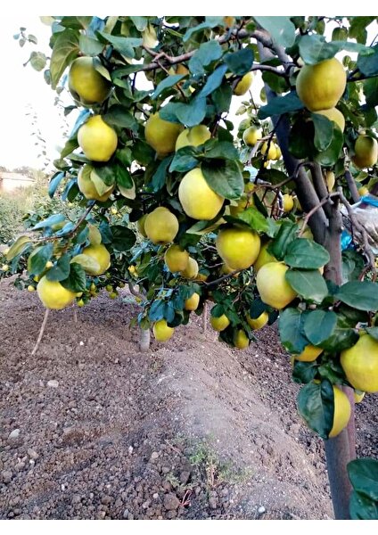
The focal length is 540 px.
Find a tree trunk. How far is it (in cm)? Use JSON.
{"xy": [332, 272], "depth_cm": 98.2}
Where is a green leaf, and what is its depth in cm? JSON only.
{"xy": [63, 53], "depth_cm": 89.9}
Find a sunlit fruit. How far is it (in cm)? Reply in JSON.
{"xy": [321, 85], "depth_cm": 81.6}
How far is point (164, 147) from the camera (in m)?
0.963
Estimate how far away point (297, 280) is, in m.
0.818
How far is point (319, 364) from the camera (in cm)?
89.6
